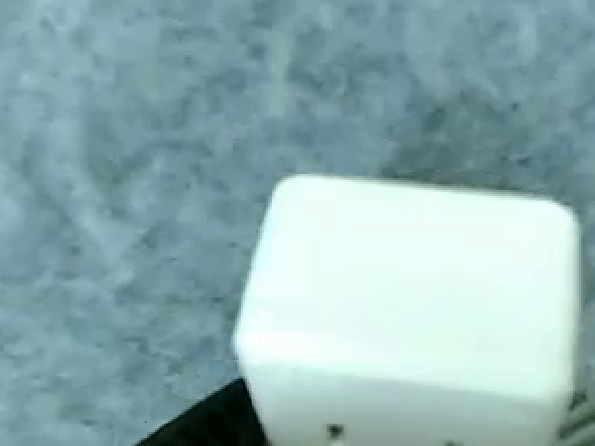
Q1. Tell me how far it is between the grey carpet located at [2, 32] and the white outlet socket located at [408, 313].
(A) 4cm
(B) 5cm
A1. B

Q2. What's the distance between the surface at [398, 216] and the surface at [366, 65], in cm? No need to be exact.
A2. 2cm

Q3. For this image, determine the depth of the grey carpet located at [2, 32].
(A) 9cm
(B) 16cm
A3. A

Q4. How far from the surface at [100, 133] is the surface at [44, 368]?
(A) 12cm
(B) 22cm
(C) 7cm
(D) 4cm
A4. D

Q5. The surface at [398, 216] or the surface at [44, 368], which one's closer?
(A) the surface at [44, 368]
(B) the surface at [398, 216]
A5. B

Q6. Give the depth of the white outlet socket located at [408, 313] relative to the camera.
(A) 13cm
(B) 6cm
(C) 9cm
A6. C

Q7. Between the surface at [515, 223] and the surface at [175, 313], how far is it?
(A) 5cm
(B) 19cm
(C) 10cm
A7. A

